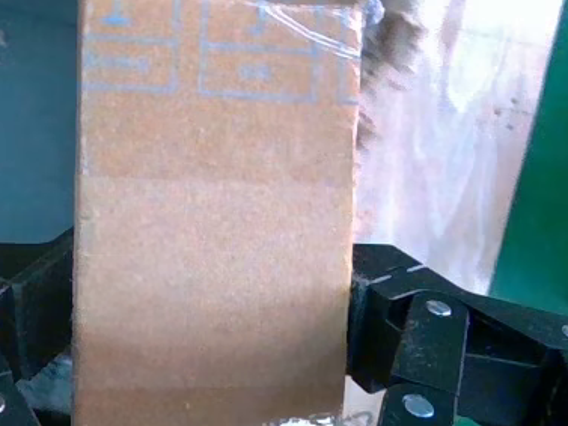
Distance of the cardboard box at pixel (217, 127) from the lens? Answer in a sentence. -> Relative to the camera, the cardboard box at pixel (217, 127) sits at a depth of 117 mm.
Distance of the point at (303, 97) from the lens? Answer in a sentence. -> Relative to the camera, the point at (303, 97) sits at a depth of 121 mm.
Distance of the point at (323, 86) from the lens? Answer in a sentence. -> Relative to the camera, the point at (323, 86) sits at a depth of 122 mm.
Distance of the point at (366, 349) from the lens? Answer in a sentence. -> Relative to the camera, the point at (366, 349) sits at a depth of 130 mm.
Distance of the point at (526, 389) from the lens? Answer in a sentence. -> Relative to the camera, the point at (526, 389) sits at a depth of 115 mm.
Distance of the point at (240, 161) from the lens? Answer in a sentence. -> Relative to the camera, the point at (240, 161) sits at a depth of 119 mm.
